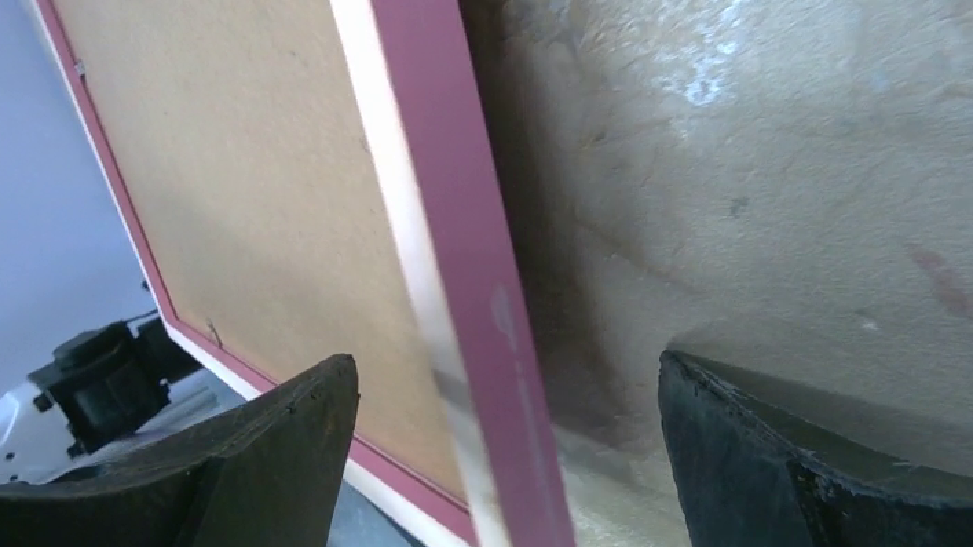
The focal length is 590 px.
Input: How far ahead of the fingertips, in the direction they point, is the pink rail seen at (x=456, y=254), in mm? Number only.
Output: 10
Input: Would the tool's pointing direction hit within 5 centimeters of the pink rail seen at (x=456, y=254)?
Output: yes
